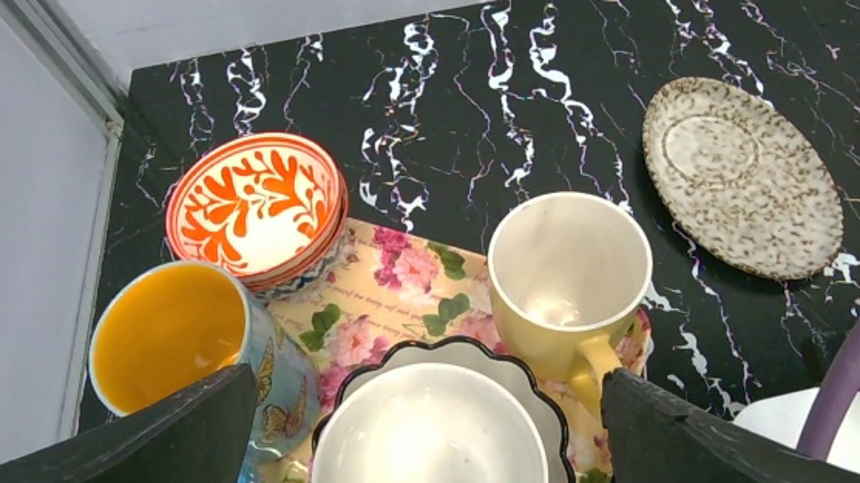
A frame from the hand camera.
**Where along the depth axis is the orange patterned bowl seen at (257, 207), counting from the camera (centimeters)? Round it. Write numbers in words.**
forty-three centimetres

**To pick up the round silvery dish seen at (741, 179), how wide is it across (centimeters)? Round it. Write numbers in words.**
seventeen centimetres

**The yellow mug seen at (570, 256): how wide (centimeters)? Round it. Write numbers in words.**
eight centimetres

